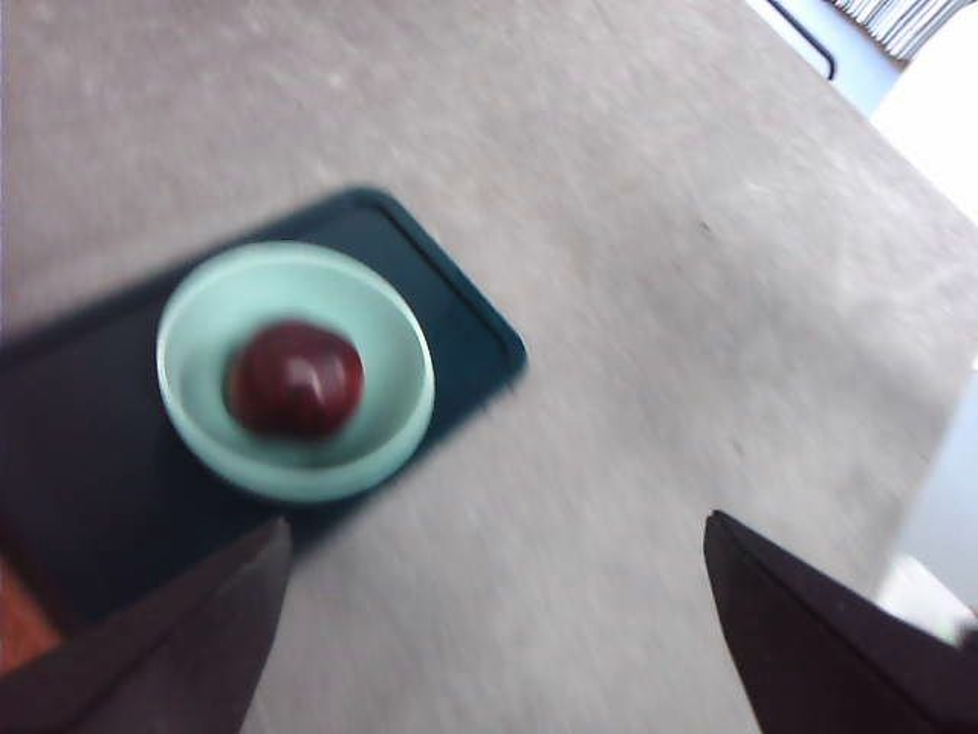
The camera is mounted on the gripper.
Question: If a hook dragged the dark maroon plum horizontally until it lined up with the picture's centre, would it move right or left?
Answer: Right

Question: If the camera rolled a half turn around its lens axis, which side of the image would the dark maroon plum be on, right or left?
Answer: Right

Question: To centre the teal bowl at column 249, row 286 by extending the frame, which side should I extend, right or left?
Answer: Left

